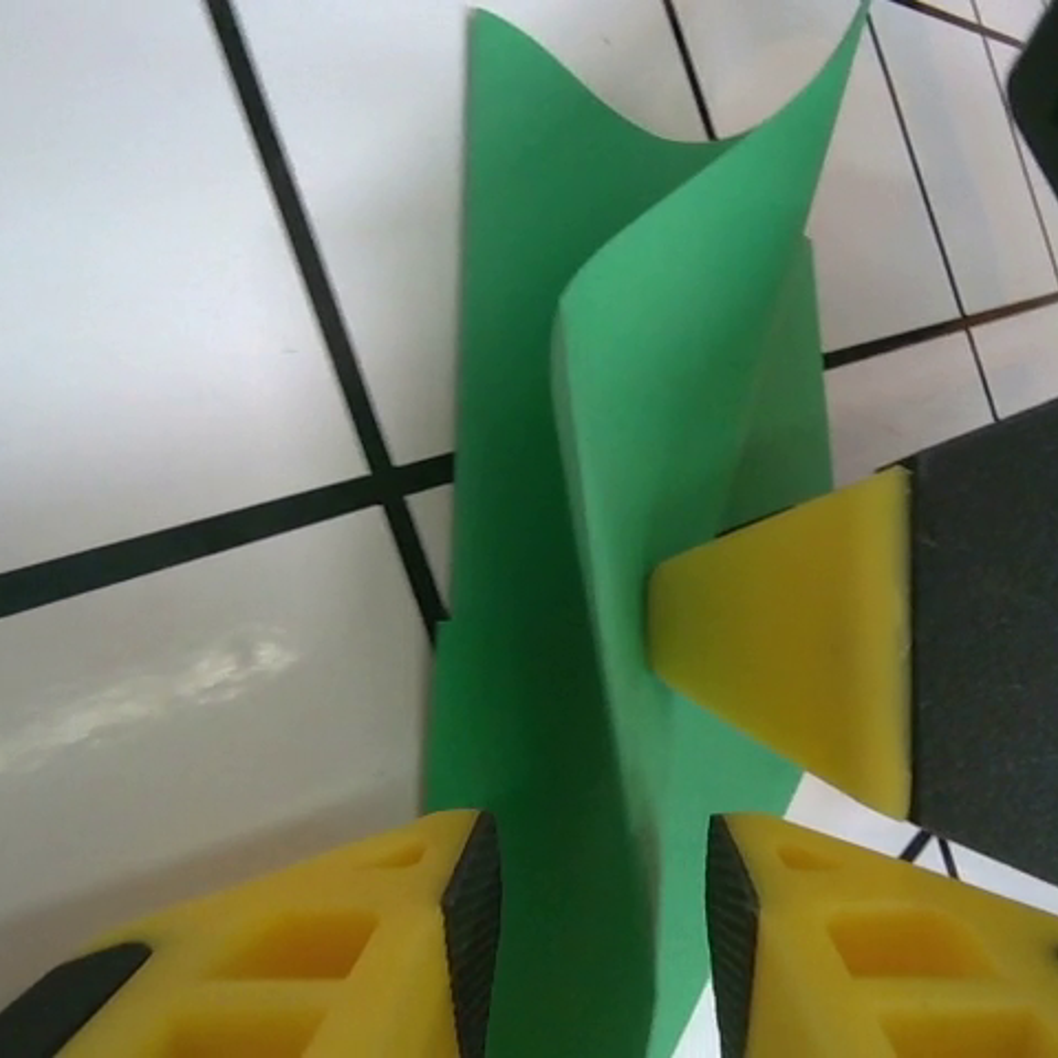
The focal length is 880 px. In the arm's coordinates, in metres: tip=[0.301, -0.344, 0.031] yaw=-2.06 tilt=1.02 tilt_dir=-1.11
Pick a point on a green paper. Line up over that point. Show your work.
Green paper: at (543, 739)
Spot straight below the gripper: (481, 844)
Offset right in the picture ≈ 0.009 m
Offset up in the picture ≈ 0.014 m
Picture right, in the arm's axes = (cos(yaw), sin(yaw)) = (cos(-2.06), sin(-2.06)) = (-0.470, -0.883)
Picture up, in the arm's axes = (-sin(yaw), cos(yaw)) = (0.883, -0.470)
Move = offset right · picture right + offset up · picture up = 0.009 · (-0.470, -0.883) + 0.014 · (0.883, -0.470) = (0.008, -0.015) m
Goal = tip + move = (0.301, -0.344) + (0.008, -0.015) = (0.309, -0.359) m
Distance to move = √(0.008² + (-0.015)²) = 0.017 m
Lined up already (within 0.02 m)? 0.017 < 0.02, so yes
